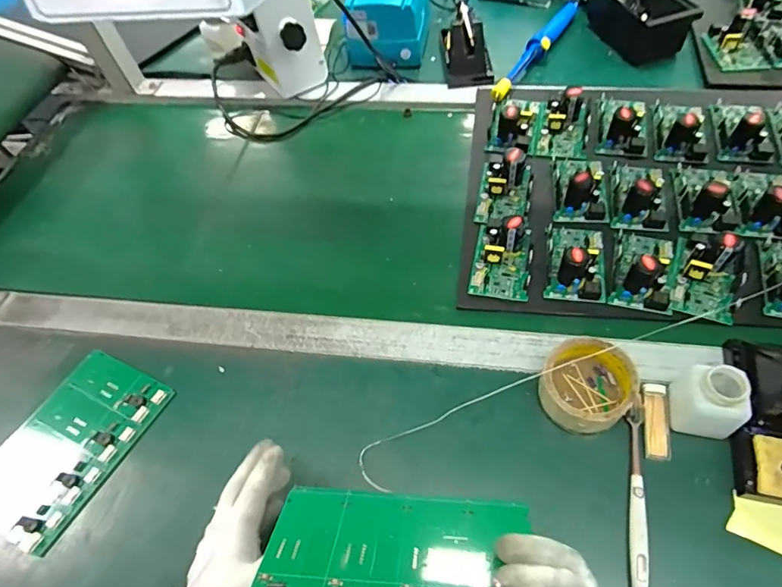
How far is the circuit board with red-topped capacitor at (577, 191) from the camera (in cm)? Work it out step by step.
Opposite edges: (581, 160), (581, 222)
Actual size ≈ 8.1 cm
Size in the image = 222 - 160 = 62 px
Focal length ≈ 470 px
Depth = focal length × actual size / size in the image = 470 × 8.1 / 62 = 61.4 cm
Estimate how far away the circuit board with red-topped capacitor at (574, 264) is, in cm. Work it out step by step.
Opposite edges: (574, 228), (574, 300)
Actual size ≈ 8.5 cm
Size in the image = 300 - 228 = 72 px
Depth = focal length × actual size / size in the image = 470 × 8.5 / 72 = 55.5 cm
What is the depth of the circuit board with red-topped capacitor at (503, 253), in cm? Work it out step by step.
Opposite edges: (513, 215), (513, 301)
Actual size ≈ 10.2 cm
Size in the image = 301 - 215 = 86 px
Depth = focal length × actual size / size in the image = 470 × 10.2 / 86 = 55.7 cm
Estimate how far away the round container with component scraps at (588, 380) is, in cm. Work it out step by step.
Opposite edges: (537, 386), (639, 386)
Actual size ≈ 10.0 cm
Size in the image = 639 - 537 = 102 px
Depth = focal length × actual size / size in the image = 470 × 10.0 / 102 = 46.1 cm
